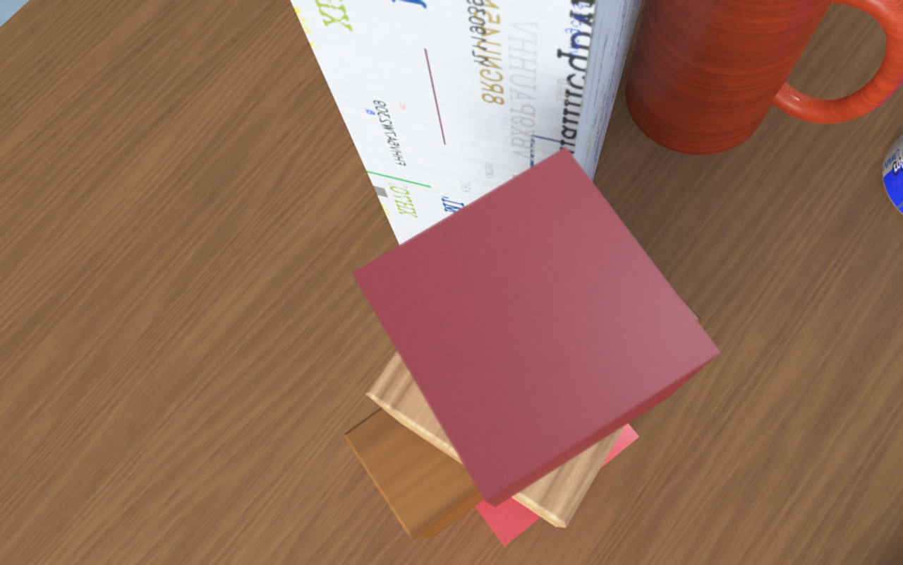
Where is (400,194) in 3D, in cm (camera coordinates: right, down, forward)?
(-1.5, -2.5, 20.9)

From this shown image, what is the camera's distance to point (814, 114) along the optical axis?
0.996 ft

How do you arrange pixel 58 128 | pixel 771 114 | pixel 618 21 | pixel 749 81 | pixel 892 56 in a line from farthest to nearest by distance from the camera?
pixel 58 128 → pixel 771 114 → pixel 749 81 → pixel 892 56 → pixel 618 21

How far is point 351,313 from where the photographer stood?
0.329 meters

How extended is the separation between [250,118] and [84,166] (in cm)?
8.7

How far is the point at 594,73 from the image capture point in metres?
0.153

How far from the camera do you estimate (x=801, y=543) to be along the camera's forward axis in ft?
0.924

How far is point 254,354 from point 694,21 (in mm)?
227

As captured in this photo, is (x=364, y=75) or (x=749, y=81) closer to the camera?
(x=364, y=75)

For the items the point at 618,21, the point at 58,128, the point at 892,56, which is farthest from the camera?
the point at 58,128

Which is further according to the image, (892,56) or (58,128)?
(58,128)

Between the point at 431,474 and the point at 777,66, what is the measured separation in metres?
0.205

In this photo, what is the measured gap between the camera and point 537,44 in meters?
0.125

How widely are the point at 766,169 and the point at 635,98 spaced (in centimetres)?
6.8

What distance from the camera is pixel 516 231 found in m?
0.112

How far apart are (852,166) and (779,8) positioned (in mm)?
120

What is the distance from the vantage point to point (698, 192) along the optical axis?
0.331 metres

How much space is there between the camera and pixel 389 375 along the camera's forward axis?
147mm

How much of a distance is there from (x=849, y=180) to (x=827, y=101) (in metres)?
0.045

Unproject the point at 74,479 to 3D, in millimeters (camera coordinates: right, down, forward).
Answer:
(-165, 86, 317)

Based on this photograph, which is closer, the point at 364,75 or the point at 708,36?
the point at 364,75

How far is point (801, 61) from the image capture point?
0.347m

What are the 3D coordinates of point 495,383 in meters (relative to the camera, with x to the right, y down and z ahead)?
(0.006, 0.015, 0.104)
